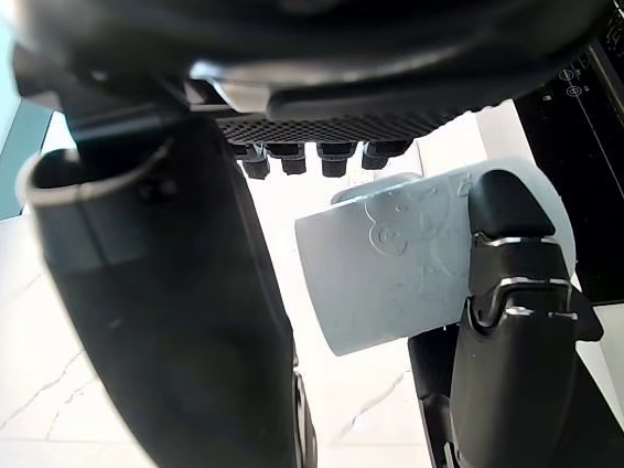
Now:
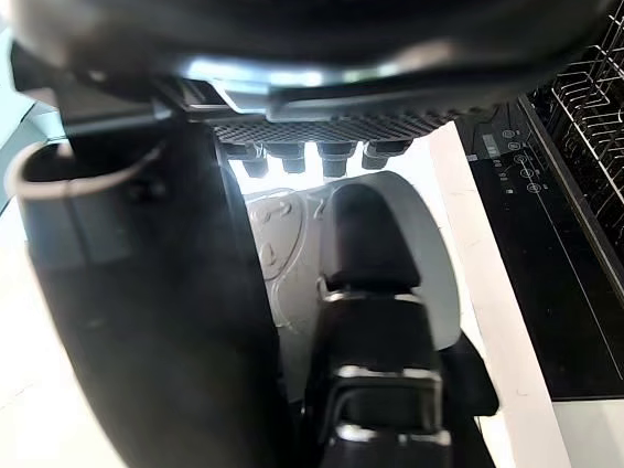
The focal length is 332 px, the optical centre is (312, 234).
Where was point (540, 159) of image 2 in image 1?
[581, 58]
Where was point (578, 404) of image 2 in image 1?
[614, 306]
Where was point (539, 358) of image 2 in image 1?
[576, 266]
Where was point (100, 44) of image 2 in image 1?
on the gripper
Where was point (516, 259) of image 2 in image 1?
[554, 172]
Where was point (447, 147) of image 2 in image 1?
hidden
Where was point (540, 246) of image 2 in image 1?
[580, 155]
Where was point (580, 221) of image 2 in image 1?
out of view
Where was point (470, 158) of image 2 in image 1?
hidden
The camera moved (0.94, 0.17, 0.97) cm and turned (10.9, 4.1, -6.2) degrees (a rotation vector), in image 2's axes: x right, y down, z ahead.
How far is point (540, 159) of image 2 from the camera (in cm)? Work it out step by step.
In image 1: (581, 58)
Lens distortion: small
Without the rotation = (581, 58) rotated by (-10.9, -4.1, 6.2) degrees = (540, 163)
Shift in y = 163 - 159 = 4 px, too small to triangulate
Depth ~ 43.4 cm
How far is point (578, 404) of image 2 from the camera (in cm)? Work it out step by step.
In image 1: (614, 306)
Lens distortion: small
Without the rotation = (614, 306) rotated by (-10.9, -4.1, 6.2) degrees = (579, 401)
Shift in y = 401 - 404 = -3 px, too small to triangulate
Depth ~ 28.3 cm
